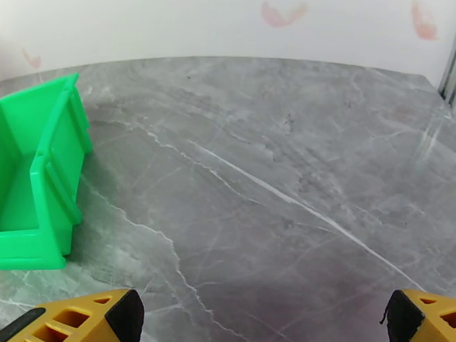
Query: left or right of the jaws: the green bin @ x=31, y=237
Result: Left
Query: What's the camera's distance to the green bin @ x=31, y=237?
Result: Around 14.3 cm
